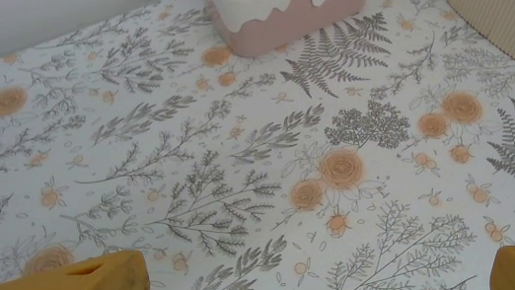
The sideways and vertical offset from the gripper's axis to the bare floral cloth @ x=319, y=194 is 3 mm right and 139 mm down.
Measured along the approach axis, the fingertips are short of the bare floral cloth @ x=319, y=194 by 223 mm.
